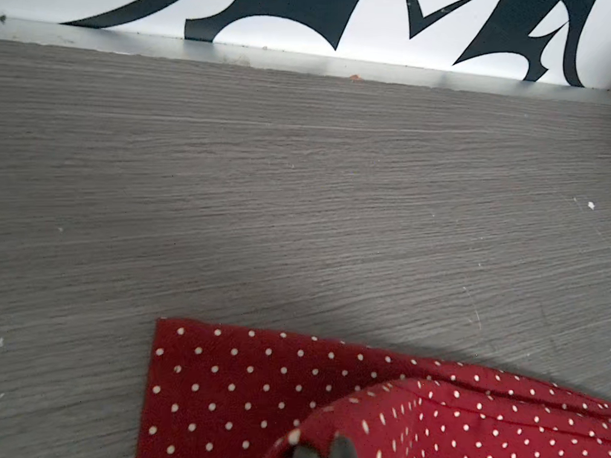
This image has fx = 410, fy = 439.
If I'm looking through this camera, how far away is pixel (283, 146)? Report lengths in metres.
0.275m
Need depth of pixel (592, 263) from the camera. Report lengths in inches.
13.3in
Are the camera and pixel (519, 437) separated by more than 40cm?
nope
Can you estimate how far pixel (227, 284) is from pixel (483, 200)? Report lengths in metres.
0.213m
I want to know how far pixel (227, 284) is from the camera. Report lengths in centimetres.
23.2cm
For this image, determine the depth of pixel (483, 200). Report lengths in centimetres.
32.0cm
